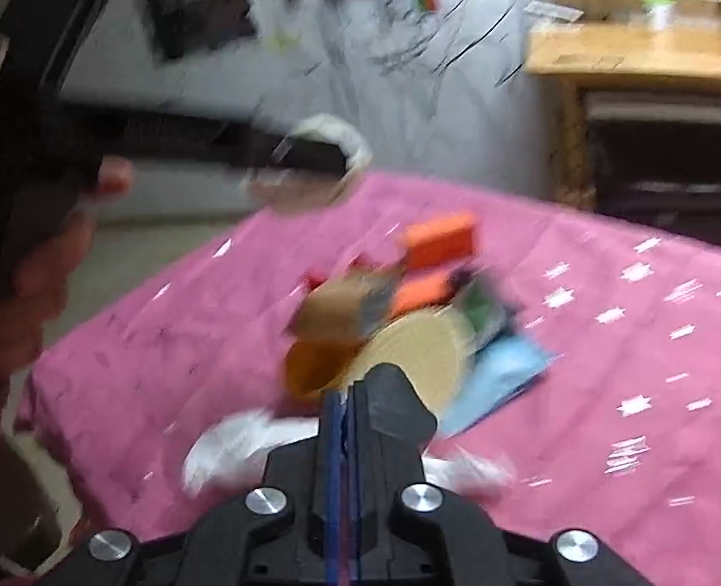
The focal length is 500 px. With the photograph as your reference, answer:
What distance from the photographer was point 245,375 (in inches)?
11.95

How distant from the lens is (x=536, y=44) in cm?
101.5

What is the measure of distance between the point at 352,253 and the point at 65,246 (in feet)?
0.849

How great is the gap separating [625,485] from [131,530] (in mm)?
242

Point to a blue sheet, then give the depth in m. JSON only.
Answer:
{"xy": [505, 375], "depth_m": 0.249}

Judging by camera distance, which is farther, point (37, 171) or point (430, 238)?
point (430, 238)

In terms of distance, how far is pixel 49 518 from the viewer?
1.962 ft

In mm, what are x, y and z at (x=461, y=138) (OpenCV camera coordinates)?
(356, -537, 1650)

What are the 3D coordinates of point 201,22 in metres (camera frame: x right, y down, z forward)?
(-0.626, -1.074, 1.690)

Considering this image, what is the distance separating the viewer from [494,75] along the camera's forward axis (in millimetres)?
1469

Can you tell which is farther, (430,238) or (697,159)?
(697,159)

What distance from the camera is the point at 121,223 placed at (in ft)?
8.475

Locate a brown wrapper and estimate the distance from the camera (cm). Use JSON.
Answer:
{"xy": [339, 307], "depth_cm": 24.9}

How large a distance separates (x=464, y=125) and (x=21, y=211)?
1648 millimetres

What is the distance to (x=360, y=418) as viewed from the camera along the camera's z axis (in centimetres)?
10.6

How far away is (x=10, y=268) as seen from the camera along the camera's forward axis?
144 mm

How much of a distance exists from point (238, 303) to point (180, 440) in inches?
5.12

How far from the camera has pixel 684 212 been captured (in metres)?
0.914

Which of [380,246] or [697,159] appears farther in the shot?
[697,159]
